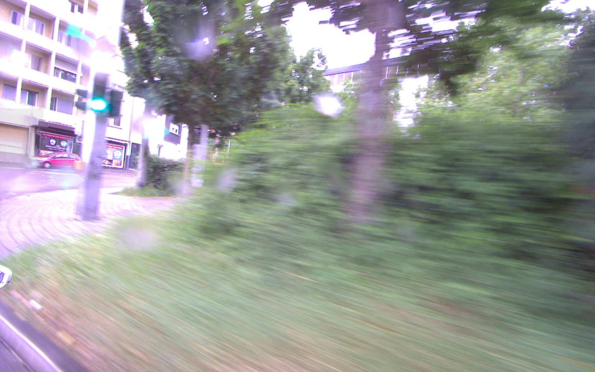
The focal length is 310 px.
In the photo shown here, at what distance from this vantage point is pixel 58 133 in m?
28.8

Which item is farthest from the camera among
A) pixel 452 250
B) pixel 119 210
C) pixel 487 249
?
pixel 119 210

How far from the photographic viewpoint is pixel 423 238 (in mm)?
2982

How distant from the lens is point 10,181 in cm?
1365

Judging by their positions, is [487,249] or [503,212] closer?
[487,249]

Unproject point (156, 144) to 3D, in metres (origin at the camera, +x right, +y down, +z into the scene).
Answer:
(-17.93, -6.01, 38.36)

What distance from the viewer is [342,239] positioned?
3.28 m

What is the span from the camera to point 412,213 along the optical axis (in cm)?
328

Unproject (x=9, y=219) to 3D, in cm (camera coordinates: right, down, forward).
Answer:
(-613, 50, 647)

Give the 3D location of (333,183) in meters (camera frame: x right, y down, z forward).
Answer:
(0.37, -0.11, 3.26)

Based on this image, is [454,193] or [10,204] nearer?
[454,193]

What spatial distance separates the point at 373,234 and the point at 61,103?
35959 millimetres

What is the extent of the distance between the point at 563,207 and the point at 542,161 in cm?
47

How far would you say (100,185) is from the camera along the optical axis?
6723 mm

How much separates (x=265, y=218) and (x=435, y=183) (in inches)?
69.1

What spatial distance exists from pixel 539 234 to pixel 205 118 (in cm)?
1060

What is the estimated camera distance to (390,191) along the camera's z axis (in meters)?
3.12

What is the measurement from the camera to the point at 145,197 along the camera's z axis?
37.1 feet

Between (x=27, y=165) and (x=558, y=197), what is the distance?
36363 mm

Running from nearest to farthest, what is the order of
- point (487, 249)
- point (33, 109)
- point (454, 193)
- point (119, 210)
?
point (487, 249), point (454, 193), point (119, 210), point (33, 109)

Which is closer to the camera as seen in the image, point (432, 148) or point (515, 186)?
point (515, 186)

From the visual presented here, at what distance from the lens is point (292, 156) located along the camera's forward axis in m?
3.58

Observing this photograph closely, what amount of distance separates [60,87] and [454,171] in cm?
3488
